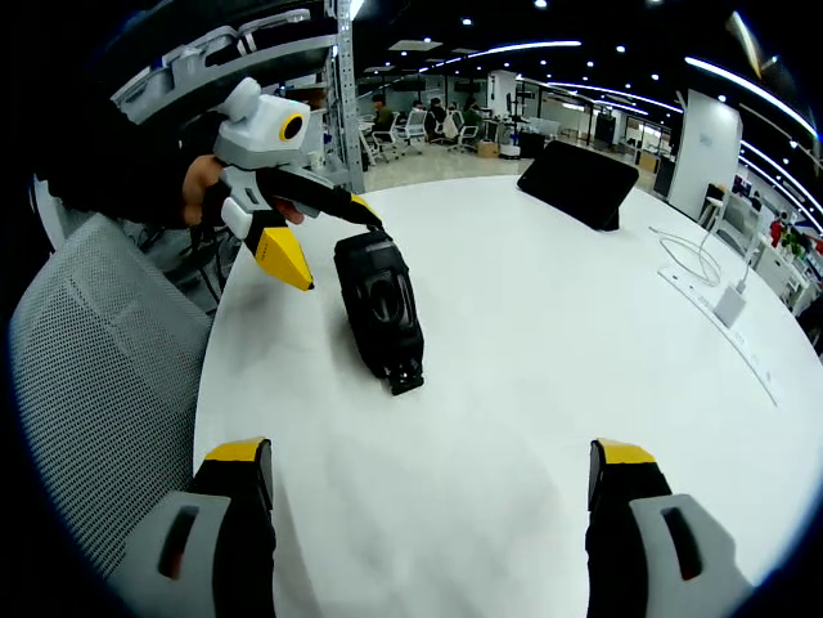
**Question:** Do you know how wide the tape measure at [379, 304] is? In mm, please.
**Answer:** Close to 46 mm.

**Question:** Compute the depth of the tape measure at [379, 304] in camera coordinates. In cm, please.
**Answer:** About 16.2 cm from the camera.

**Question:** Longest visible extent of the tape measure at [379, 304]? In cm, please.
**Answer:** About 11.0 cm.

